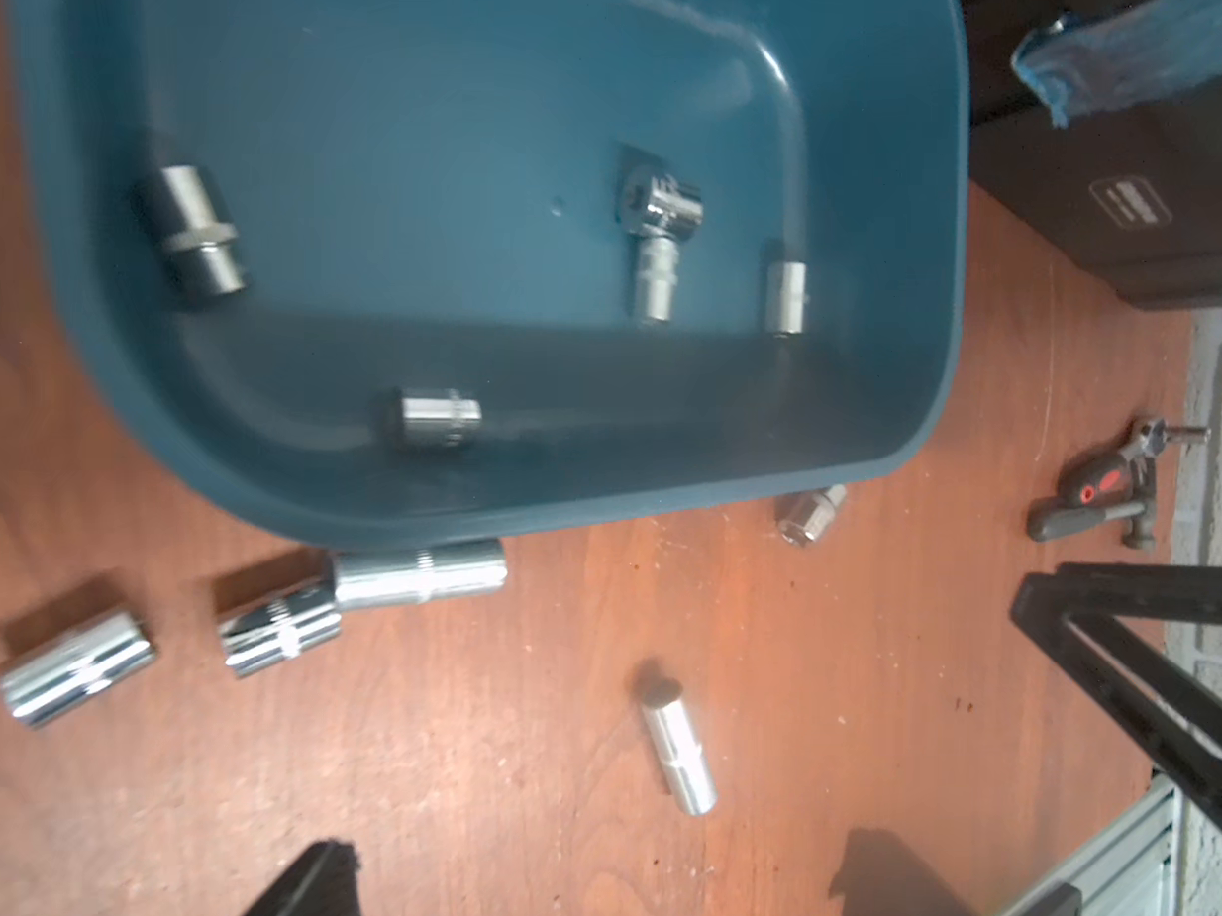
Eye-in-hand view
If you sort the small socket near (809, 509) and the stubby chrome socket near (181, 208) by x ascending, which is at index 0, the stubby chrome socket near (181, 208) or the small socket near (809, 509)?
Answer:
the stubby chrome socket
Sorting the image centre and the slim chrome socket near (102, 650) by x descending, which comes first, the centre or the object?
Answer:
the centre
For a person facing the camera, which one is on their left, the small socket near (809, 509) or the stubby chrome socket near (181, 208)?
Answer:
the small socket
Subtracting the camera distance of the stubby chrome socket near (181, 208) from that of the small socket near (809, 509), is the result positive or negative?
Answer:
positive
